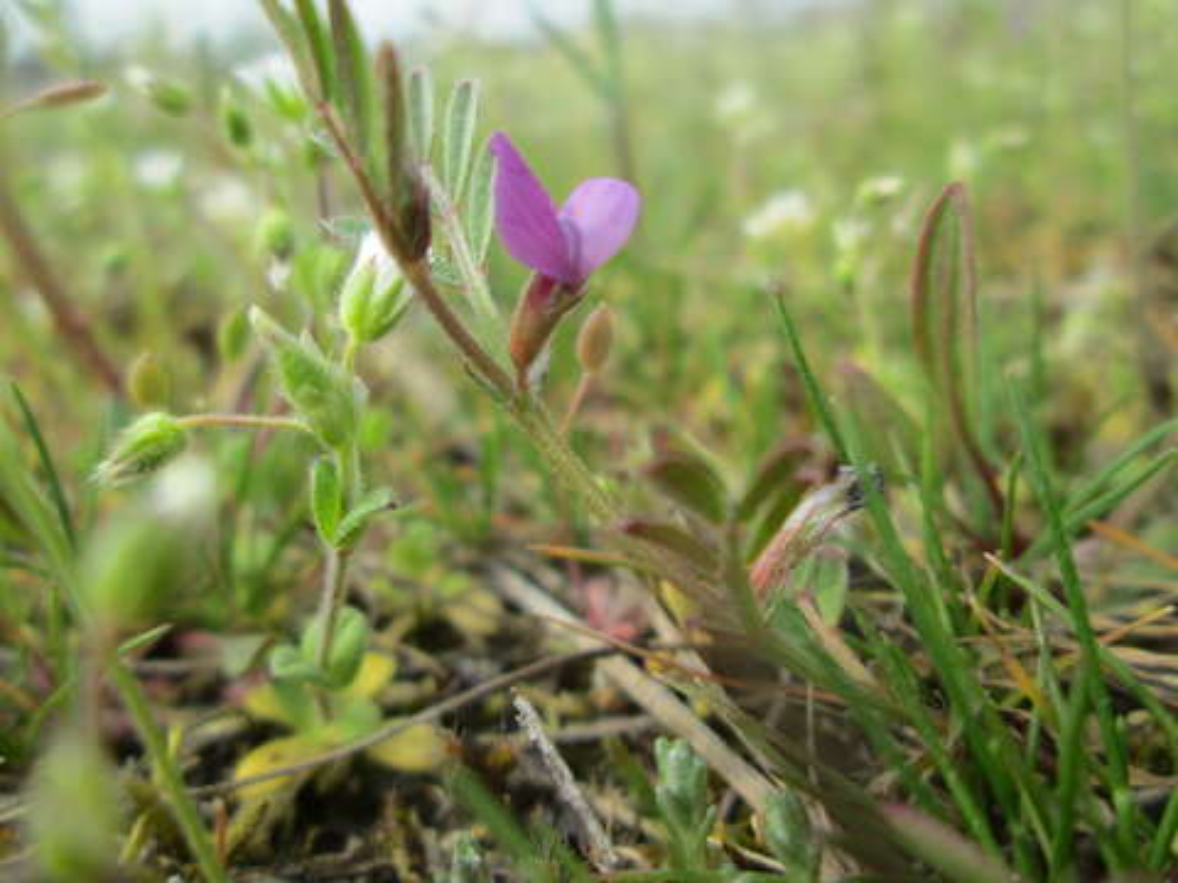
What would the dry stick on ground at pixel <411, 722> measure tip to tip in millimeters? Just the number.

31

